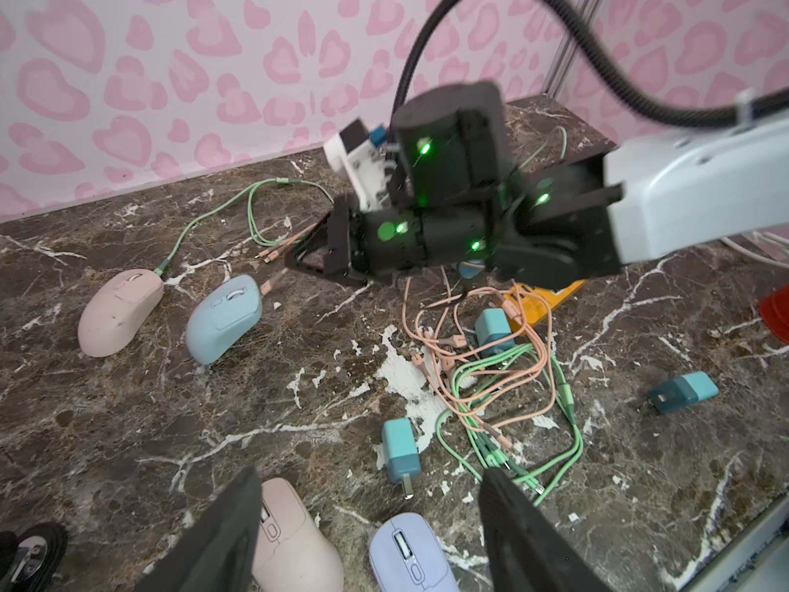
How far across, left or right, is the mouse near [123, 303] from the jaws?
0.284 m left

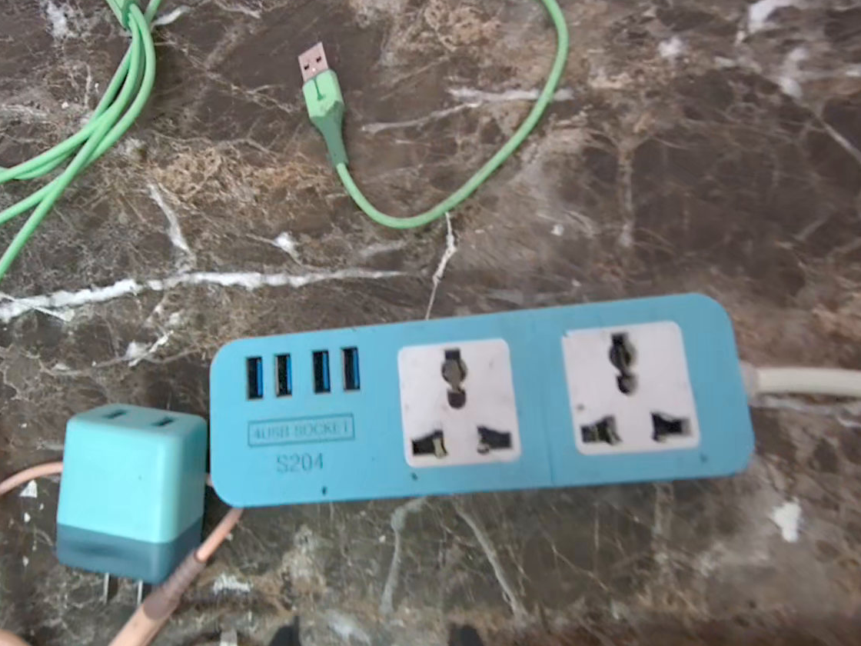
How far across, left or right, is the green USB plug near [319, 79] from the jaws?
0.023 m left

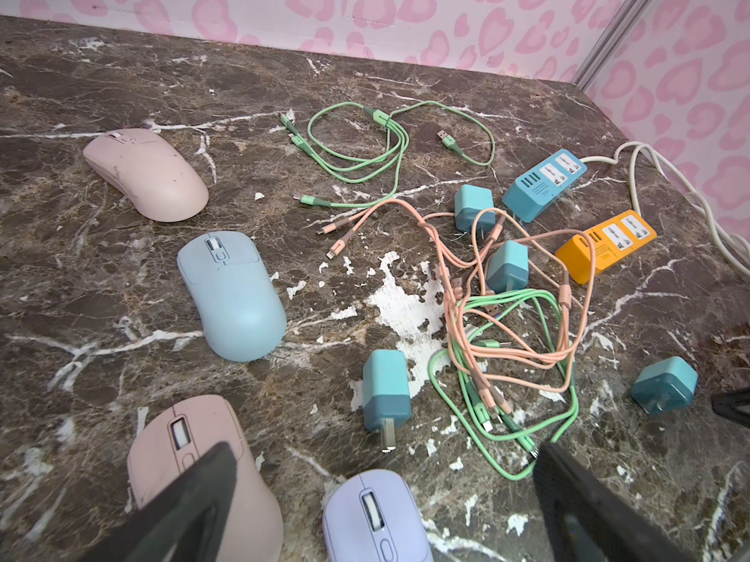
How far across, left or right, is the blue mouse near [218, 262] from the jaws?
0.126 m left

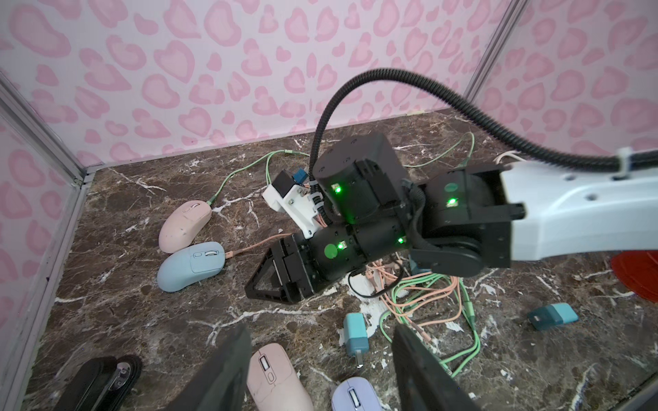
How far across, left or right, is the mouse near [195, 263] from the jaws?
0.208 m left

